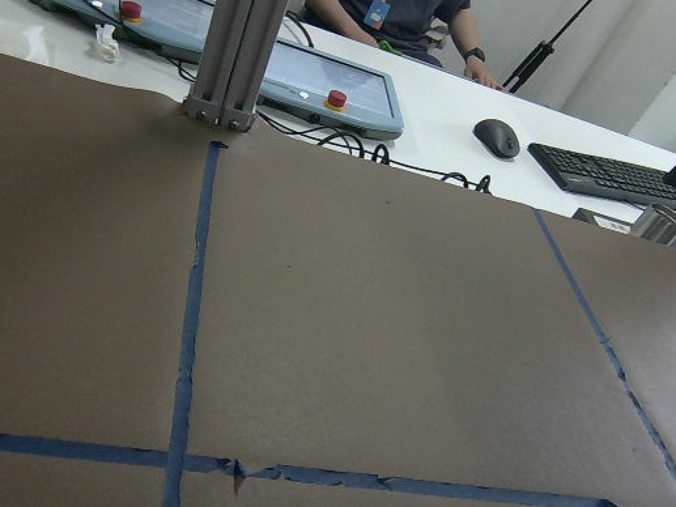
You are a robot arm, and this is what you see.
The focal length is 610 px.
Q: What's farther from the viewpoint: the spot at pixel (84, 451) or the spot at pixel (572, 403)?
A: The spot at pixel (572, 403)
Q: Find the depth of the spot at pixel (306, 473). Use cm. Roughly is fine. Say it as you would aloud.
A: Thirty-seven centimetres
Q: From the camera's point of view, is the spot at pixel (178, 126) or the spot at pixel (1, 115) farther away?
A: The spot at pixel (178, 126)
